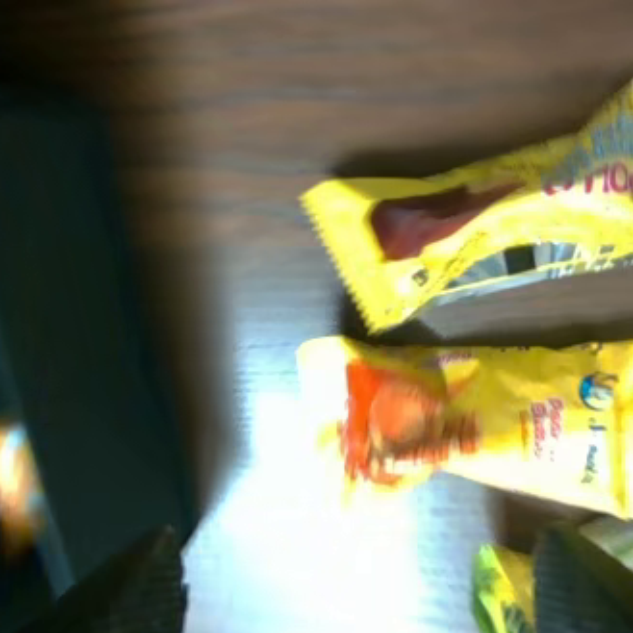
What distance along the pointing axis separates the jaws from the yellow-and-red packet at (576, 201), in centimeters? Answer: 10.3 cm.
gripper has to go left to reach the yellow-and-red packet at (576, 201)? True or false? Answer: False.
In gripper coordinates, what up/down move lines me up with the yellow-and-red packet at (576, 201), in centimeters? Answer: Up 3.5 cm.
